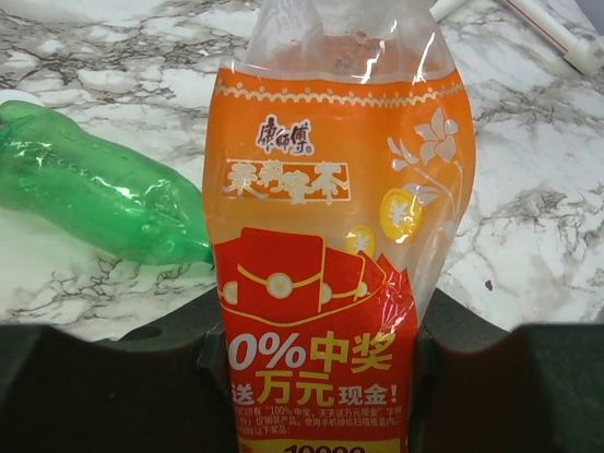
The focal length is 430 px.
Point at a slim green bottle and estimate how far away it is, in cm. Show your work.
Location: (122, 202)
Endpoints: (82, 240), (122, 146)
Size in pixels = √((122 − 82)² + (240 − 146)²) = 102 px
Real size ≈ 5.7 cm
Depth = focal length × real size / size in pixels = 430 × 5.7 / 102 = 24.0 cm
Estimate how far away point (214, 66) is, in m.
0.37
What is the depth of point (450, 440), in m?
0.06
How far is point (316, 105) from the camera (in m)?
0.08
